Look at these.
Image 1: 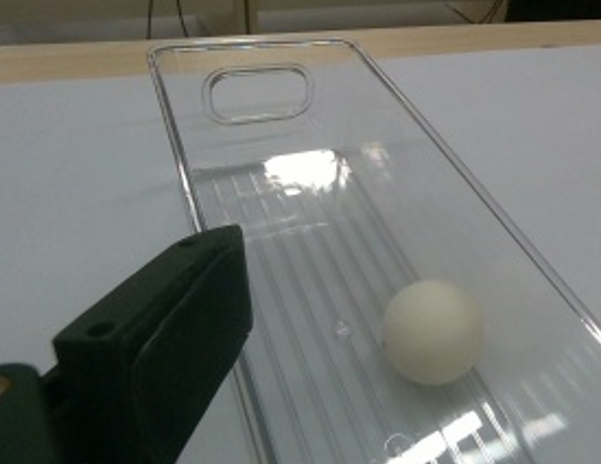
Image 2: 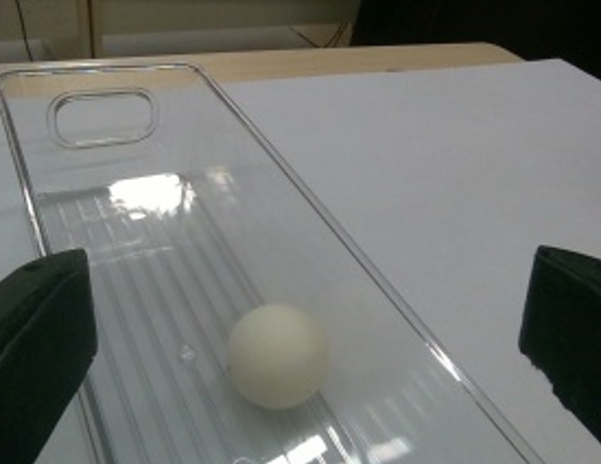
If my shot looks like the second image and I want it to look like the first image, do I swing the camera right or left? Left.
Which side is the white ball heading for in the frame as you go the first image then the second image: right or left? Left.
